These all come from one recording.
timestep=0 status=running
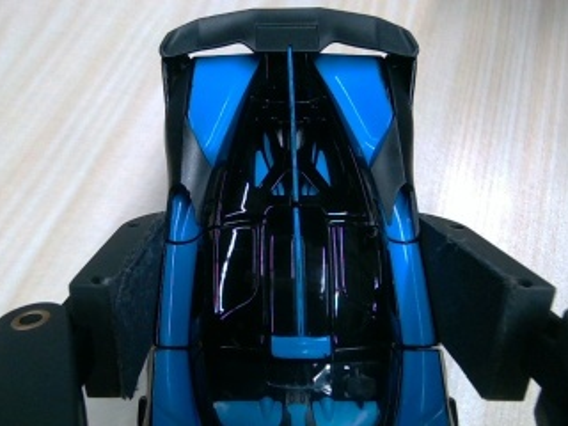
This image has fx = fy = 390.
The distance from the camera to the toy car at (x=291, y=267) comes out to 8 cm.
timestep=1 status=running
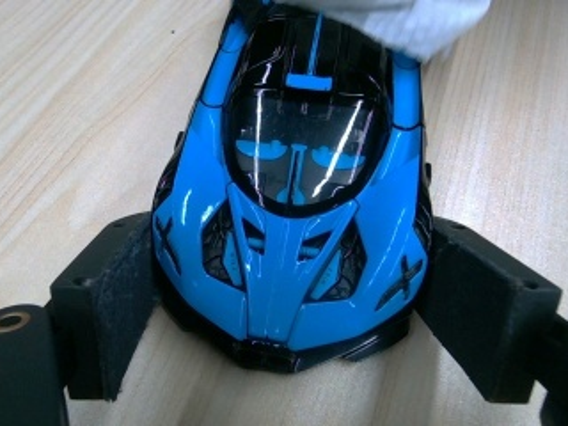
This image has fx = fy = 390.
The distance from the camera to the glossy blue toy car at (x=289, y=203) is 8 cm.
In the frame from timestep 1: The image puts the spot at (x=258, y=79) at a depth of 9 cm.
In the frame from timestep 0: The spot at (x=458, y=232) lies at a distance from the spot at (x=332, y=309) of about 3 cm.
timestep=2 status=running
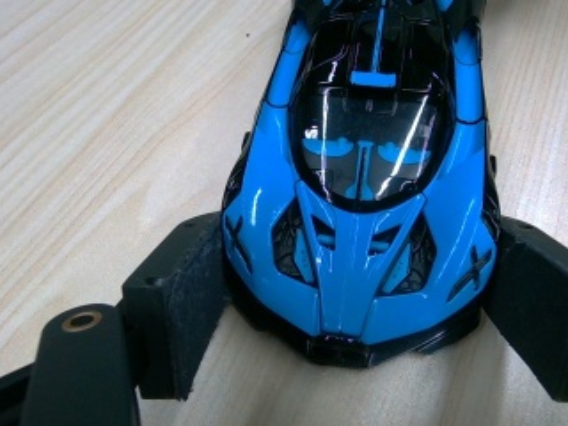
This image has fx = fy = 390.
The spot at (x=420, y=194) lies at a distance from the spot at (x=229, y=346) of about 6 cm.
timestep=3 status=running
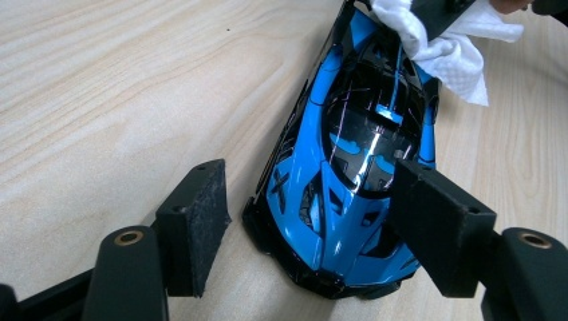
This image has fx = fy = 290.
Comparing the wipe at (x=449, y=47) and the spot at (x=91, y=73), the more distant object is the wipe at (x=449, y=47).
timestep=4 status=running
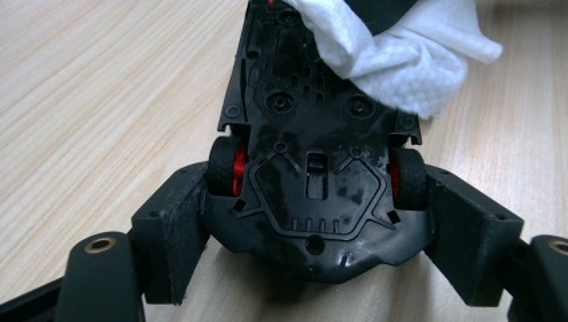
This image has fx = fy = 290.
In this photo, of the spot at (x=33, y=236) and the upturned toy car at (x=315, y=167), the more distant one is the spot at (x=33, y=236).
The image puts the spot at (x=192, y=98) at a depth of 16 cm.
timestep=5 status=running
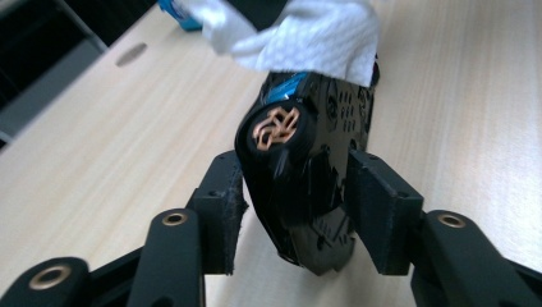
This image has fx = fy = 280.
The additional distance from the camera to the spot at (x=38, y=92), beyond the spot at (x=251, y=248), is 142 cm.
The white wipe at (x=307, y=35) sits 10 cm from the camera.
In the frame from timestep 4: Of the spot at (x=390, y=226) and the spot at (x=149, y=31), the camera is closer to the spot at (x=390, y=226).
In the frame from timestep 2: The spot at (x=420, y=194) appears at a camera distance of 8 cm.
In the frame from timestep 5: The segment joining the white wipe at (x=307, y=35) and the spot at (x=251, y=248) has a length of 10 cm.
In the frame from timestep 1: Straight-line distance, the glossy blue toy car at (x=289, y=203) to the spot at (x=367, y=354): 4 cm.
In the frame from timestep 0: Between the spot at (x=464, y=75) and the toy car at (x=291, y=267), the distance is 13 cm.
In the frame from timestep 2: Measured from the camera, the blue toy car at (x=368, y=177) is 8 cm away.
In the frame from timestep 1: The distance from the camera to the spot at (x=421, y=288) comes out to 8 cm.
